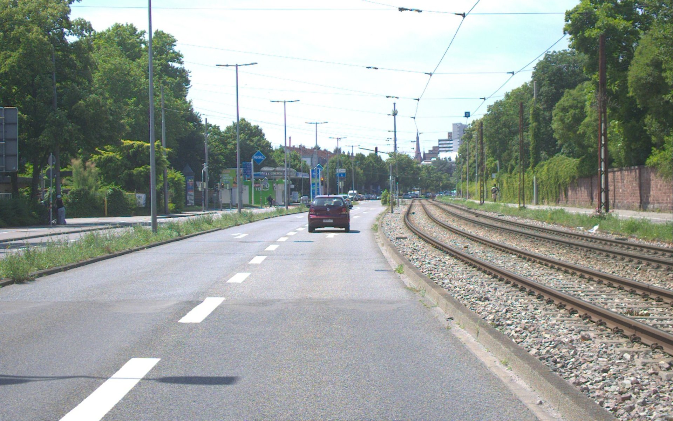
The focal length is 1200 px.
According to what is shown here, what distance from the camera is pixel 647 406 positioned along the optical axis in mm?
7982

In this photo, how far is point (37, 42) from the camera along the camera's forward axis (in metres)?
69.7

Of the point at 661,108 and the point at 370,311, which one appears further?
the point at 661,108

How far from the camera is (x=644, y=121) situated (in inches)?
2496

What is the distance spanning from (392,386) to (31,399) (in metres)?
2.82

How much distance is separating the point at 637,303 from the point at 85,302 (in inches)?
303

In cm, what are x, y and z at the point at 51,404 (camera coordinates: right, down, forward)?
(-210, 145, 889)

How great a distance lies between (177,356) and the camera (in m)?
11.4

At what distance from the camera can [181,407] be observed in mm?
8692

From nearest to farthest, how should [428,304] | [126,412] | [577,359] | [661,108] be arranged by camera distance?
1. [126,412]
2. [577,359]
3. [428,304]
4. [661,108]

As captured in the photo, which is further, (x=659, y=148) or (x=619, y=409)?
(x=659, y=148)

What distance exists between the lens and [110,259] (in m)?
27.4

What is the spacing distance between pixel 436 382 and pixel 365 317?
541cm

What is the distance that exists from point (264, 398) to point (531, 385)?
6.94ft

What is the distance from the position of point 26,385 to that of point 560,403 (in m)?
4.38

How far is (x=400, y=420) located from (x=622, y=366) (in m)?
2.37

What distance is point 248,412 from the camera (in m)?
8.53

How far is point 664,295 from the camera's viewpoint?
15.6 metres

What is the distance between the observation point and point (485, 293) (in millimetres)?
17048

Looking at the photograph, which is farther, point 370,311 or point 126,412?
point 370,311

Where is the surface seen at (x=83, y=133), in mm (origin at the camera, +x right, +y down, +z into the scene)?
(-14531, -4198, 69609)

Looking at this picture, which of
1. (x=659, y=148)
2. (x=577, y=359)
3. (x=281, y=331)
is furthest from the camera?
(x=659, y=148)

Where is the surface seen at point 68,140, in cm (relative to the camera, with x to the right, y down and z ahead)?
(-1527, -374, 6909)
